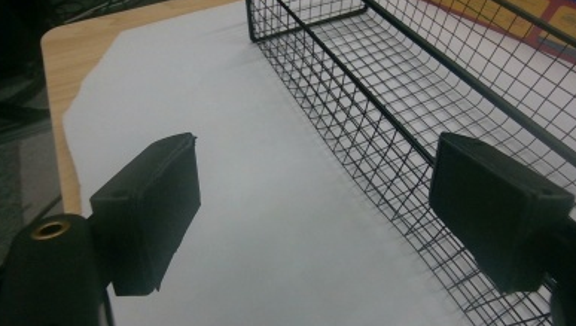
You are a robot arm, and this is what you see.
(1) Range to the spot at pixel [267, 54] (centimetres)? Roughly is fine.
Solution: Approx. 33 centimetres.
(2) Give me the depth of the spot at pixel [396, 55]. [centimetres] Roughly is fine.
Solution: Approx. 33 centimetres.
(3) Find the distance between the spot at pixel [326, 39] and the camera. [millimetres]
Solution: Approx. 338 millimetres.
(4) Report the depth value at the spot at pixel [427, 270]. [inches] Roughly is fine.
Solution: Approx. 8 inches.
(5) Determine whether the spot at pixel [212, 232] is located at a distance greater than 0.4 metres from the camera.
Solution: No.
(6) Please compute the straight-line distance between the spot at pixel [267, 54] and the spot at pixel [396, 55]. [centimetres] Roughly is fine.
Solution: Approx. 13 centimetres.
